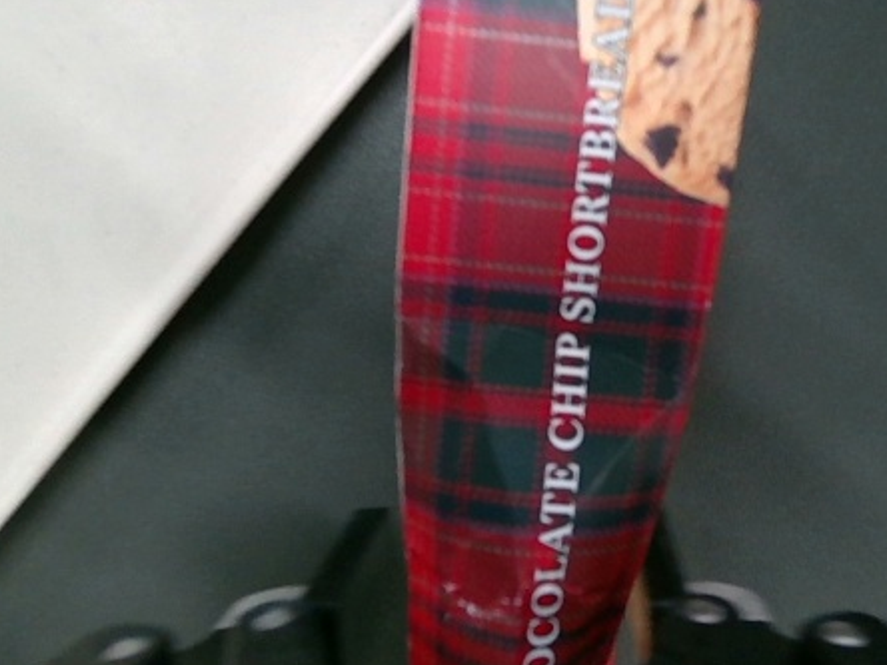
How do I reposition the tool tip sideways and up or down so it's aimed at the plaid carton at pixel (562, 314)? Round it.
1 centimeter to the right and 6 centimeters up
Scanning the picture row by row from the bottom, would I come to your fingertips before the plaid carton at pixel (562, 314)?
yes
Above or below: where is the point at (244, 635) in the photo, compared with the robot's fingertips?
below
